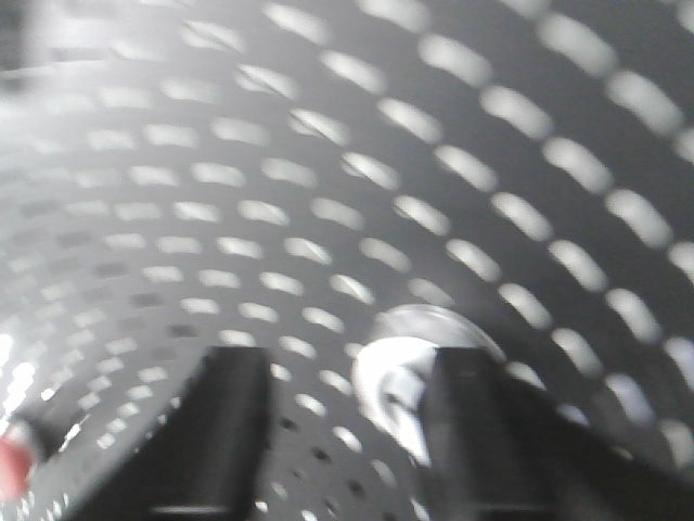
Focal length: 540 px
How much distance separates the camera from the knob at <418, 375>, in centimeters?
about 13.1 centimeters

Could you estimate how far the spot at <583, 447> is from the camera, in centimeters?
about 7.8 centimeters

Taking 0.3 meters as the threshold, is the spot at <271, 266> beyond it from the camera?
no

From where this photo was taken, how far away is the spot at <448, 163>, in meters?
about 0.129 meters

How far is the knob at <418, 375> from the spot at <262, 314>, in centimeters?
about 6.6 centimeters

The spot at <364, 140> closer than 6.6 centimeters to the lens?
no

